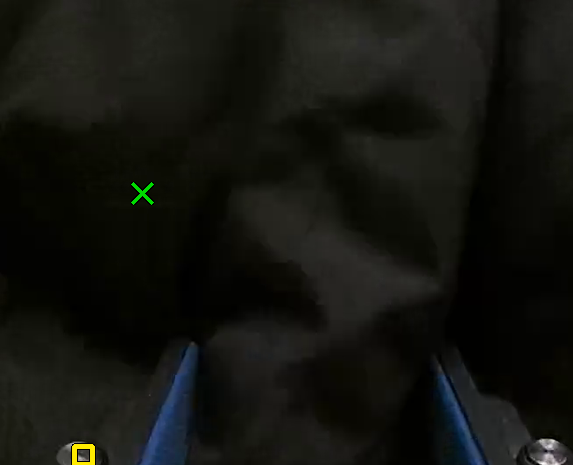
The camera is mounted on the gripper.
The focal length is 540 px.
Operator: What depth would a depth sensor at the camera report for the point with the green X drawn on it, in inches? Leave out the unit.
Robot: 5.6
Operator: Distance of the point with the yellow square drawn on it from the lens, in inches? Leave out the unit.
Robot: 3.2
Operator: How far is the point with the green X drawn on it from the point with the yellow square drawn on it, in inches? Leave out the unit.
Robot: 3.0
